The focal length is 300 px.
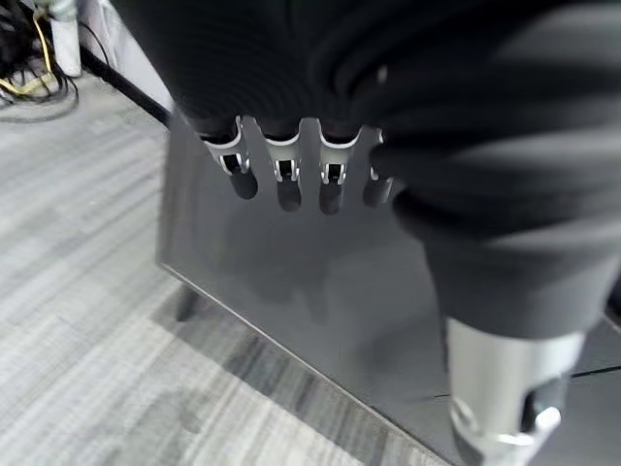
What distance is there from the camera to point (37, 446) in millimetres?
442

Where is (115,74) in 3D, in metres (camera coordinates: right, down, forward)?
(-0.561, -0.497, 0.851)

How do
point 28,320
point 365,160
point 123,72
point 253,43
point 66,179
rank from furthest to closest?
1. point 123,72
2. point 66,179
3. point 28,320
4. point 365,160
5. point 253,43

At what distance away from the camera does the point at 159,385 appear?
550 mm

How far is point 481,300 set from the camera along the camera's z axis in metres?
0.08

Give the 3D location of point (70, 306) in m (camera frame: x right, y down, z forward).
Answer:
(-0.443, 0.098, 0.551)

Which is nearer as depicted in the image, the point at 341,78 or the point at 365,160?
the point at 341,78

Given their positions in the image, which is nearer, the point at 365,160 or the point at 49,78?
the point at 365,160

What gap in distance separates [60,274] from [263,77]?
2.249 feet

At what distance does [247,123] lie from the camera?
25.0 centimetres

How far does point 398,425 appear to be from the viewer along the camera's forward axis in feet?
1.54

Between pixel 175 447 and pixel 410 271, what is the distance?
1.676 feet

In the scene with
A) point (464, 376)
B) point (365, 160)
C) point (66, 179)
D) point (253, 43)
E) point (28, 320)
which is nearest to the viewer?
point (253, 43)

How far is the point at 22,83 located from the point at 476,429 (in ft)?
3.53

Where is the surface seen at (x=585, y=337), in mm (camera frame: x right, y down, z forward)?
(217, 69, 245)

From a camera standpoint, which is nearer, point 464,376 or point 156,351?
point 464,376

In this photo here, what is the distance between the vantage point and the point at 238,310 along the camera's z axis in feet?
1.49

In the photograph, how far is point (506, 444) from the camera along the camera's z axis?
0.331ft

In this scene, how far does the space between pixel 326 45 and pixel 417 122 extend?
0.02 metres

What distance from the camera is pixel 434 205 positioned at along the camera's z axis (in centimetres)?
7.4

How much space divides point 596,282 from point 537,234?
22mm

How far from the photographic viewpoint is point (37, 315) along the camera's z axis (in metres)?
0.52

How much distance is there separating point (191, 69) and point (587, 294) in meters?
0.11
